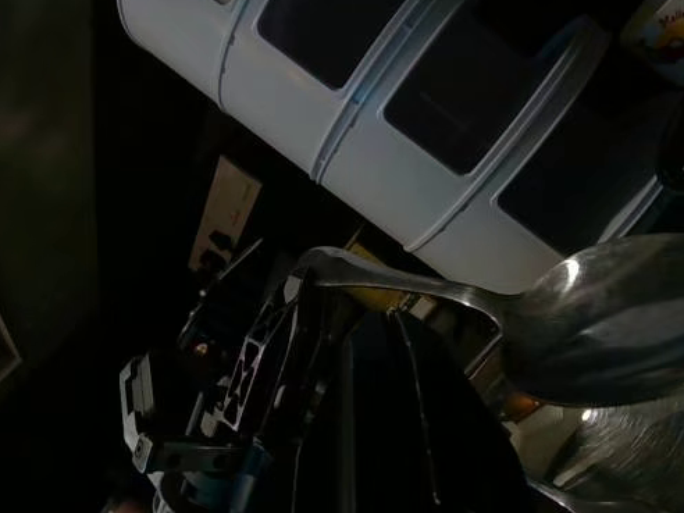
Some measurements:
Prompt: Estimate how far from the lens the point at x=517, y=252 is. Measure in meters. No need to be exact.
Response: 0.41 meters

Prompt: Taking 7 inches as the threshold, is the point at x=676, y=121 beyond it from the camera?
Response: Yes

